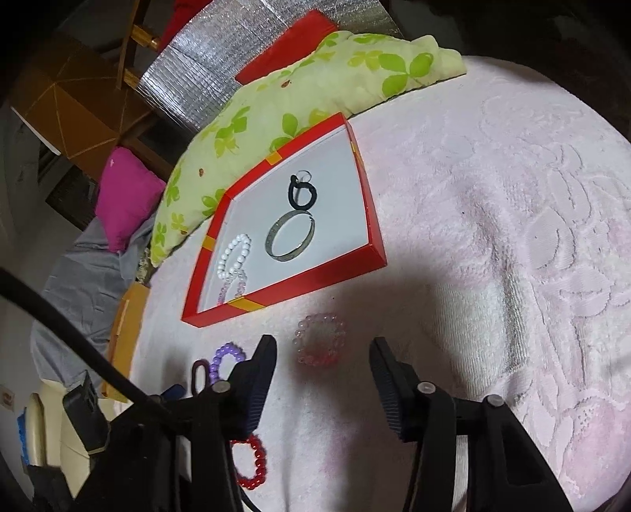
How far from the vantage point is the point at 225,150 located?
405mm

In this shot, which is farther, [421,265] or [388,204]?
[388,204]

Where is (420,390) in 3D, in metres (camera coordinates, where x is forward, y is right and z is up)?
(0.076, 0.037, -0.041)

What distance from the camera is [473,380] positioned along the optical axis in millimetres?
109

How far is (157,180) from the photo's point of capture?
707mm

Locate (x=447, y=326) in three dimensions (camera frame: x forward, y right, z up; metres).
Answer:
(0.133, 0.079, -0.030)

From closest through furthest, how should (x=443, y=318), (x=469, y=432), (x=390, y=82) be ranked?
(x=469, y=432)
(x=443, y=318)
(x=390, y=82)

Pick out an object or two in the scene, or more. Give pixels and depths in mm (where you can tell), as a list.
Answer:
- red box [316,272]: 183 mm
- clear pink bracelet [320,339]

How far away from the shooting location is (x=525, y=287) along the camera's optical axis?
0.110 m

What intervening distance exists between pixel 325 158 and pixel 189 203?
351 millimetres

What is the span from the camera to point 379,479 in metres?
0.109

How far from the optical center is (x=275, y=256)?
0.848ft

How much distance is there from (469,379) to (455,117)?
0.917 feet

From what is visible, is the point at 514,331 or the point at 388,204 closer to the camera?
the point at 514,331

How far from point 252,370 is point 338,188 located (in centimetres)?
21.6

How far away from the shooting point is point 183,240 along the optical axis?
22.14 inches

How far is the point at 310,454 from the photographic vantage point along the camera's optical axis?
0.142 meters

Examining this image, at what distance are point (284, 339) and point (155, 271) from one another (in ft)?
2.195
